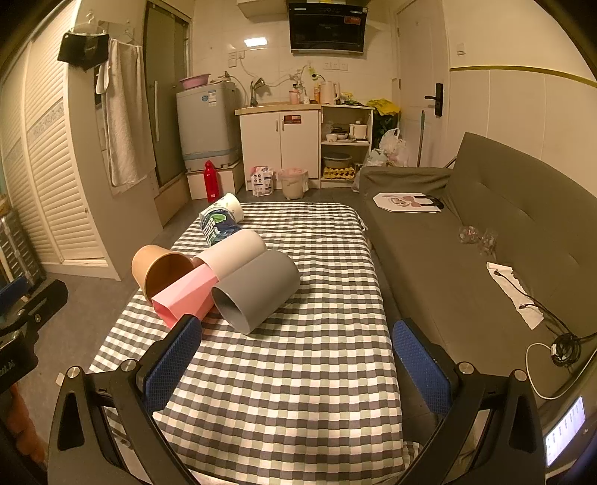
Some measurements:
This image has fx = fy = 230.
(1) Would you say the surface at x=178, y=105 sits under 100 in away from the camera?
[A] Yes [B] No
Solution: [A] Yes
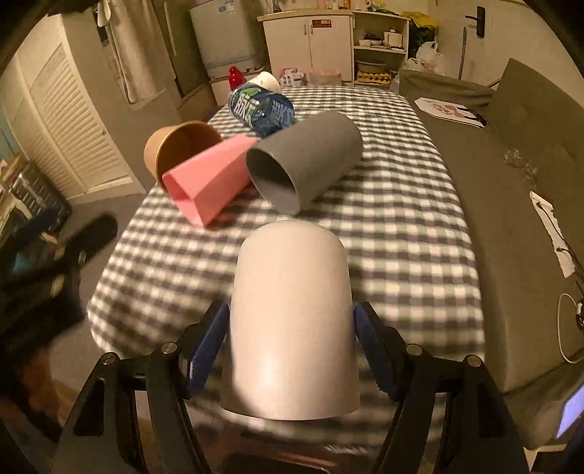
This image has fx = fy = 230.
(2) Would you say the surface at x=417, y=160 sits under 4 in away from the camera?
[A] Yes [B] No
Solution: [B] No
